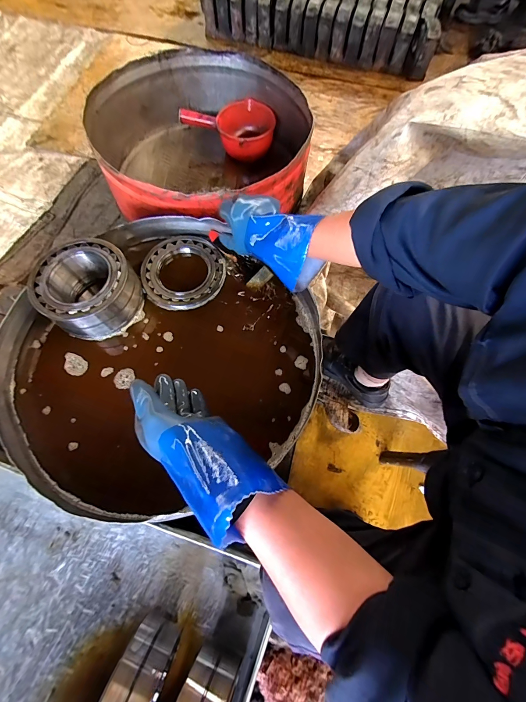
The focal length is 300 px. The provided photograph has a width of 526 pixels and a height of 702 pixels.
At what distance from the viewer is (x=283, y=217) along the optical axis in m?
0.458

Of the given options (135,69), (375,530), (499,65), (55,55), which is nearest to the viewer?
(375,530)

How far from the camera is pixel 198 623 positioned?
566mm

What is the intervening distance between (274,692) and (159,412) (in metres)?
0.636

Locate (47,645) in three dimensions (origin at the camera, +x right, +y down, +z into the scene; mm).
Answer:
(-391, 535, 540)

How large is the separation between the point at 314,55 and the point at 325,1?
171mm

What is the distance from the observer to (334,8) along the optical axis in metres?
1.297

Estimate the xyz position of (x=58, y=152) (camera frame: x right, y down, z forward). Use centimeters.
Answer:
(-82.2, -79.4, 118.9)

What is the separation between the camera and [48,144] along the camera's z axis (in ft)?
3.946

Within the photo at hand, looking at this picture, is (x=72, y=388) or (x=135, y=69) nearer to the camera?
(x=72, y=388)

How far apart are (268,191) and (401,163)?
1.000ft

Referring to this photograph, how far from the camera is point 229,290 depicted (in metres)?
0.631

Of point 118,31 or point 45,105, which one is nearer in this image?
point 45,105

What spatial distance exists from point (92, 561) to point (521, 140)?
1220 millimetres

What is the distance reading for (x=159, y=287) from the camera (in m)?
0.612

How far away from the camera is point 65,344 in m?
0.569

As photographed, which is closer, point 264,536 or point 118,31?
point 264,536

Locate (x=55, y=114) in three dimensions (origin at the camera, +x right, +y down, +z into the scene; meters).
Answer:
(-0.873, -0.993, 1.247)

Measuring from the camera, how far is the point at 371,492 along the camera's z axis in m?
0.771

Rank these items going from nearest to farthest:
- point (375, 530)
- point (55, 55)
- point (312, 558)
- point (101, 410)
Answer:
point (312, 558) → point (375, 530) → point (101, 410) → point (55, 55)

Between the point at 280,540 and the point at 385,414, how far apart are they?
67.2 cm

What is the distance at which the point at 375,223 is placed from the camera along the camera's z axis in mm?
345

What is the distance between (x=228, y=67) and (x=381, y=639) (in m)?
1.263
